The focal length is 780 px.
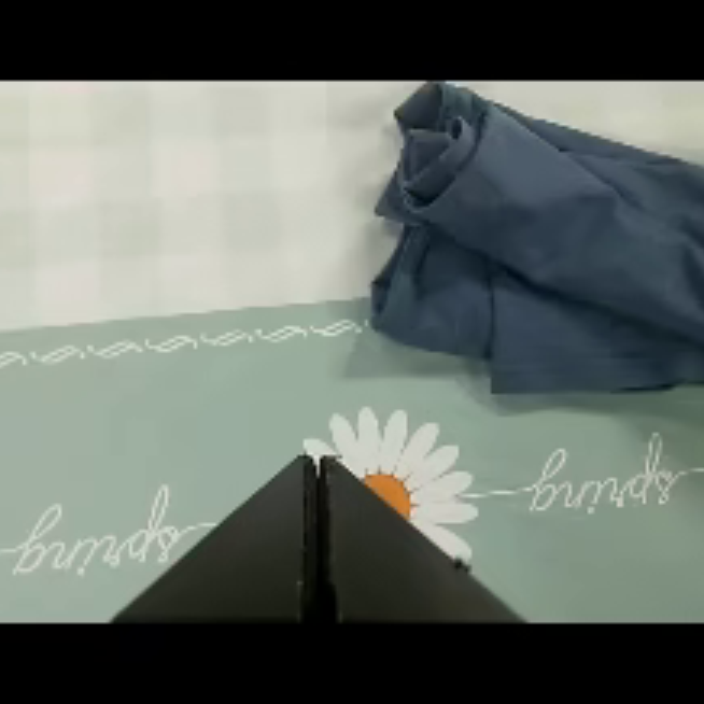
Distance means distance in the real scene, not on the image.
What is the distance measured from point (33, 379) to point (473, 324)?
10.75 inches

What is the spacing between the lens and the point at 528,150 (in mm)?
461

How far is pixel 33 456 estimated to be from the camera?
45.3cm

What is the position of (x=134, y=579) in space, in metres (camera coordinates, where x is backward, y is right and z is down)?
(-0.446, -0.127, 0.133)

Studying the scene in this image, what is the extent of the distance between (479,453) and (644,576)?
0.417 ft

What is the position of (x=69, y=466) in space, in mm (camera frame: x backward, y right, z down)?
(-455, -168, 68)

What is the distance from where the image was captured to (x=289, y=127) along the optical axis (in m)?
0.518

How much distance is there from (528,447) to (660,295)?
12.2 centimetres

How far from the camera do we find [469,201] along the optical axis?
1.519 feet

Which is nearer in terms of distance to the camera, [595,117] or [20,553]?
[20,553]

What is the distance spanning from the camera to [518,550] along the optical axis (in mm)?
480

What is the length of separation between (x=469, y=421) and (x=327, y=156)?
0.649 ft

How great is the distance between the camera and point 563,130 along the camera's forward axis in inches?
21.09

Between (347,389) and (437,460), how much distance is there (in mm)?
72

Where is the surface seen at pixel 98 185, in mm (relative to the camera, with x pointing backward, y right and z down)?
(-494, -162, -107)

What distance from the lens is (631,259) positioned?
47.3 cm

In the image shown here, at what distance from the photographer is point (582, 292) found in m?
0.491

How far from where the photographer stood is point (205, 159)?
507 mm

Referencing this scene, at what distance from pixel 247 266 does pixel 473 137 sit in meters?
0.159
